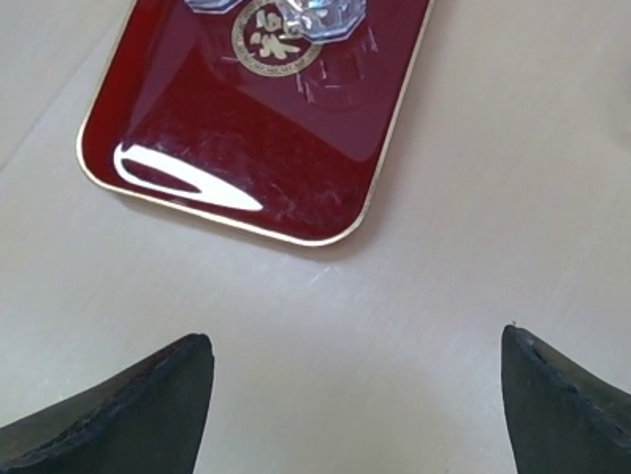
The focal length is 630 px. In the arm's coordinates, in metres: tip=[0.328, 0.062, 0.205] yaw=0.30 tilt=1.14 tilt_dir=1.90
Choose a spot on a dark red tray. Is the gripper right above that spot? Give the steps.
Dark red tray: pixel (227, 124)
Where the gripper would land: (390, 393)
Error right in the picture ≈ -0.091 m
Error up in the picture ≈ 0.150 m
Picture right, in the arm's axes = (cos(yaw), sin(yaw)) = (cos(0.30), sin(0.30)) = (0.955, 0.296)
Picture up, in the arm's axes = (-sin(yaw), cos(yaw)) = (-0.296, 0.955)
Move = error right * picture right + error up * picture up = -0.091 * (0.955, 0.296) + 0.150 * (-0.296, 0.955) = (-0.131, 0.116) m
New position = tip + move = (0.328, 0.062) + (-0.131, 0.116) = (0.197, 0.178) m
Length of the move = sqrt((-0.131)^2 + 0.116^2) = 0.175 m
Lined up (within 0.02 m)? 0.175 >= 0.02, so no
